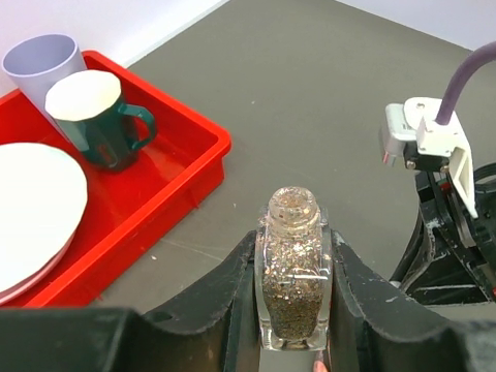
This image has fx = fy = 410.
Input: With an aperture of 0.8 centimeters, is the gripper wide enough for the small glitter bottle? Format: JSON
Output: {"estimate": false}
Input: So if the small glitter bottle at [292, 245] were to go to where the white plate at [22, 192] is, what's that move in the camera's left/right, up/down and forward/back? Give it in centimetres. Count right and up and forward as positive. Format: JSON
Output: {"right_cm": -32.7, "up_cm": 1.0, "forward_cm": 37.9}
